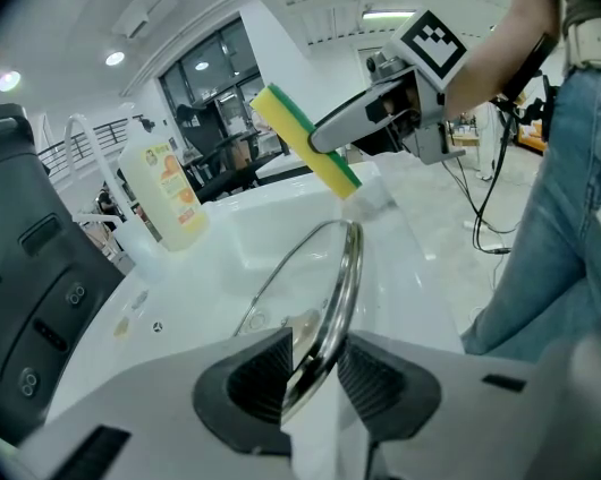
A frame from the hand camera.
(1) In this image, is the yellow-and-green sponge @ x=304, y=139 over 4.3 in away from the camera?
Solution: Yes.
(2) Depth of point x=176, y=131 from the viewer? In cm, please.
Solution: 378
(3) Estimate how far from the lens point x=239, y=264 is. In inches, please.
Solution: 16
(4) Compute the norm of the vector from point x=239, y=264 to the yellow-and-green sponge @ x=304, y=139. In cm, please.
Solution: 34
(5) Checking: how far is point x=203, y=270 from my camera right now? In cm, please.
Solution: 33
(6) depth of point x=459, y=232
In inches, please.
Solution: 38
